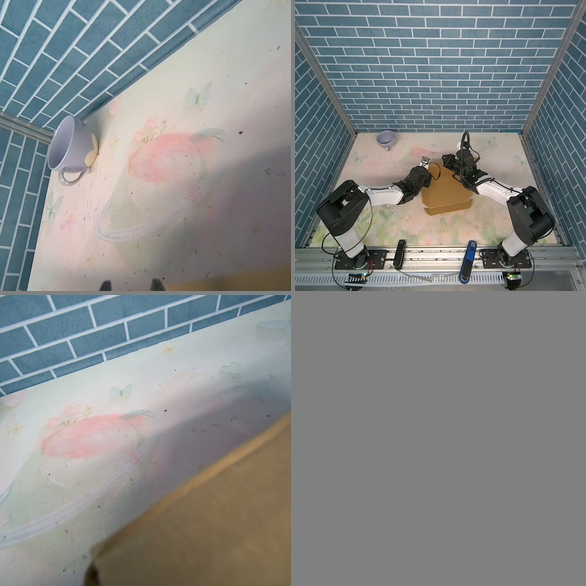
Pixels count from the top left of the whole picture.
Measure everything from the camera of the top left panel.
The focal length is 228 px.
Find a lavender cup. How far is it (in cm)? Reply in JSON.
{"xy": [73, 149], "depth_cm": 46.5}
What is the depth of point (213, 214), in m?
0.27
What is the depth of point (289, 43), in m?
0.26
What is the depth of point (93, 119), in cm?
59.8
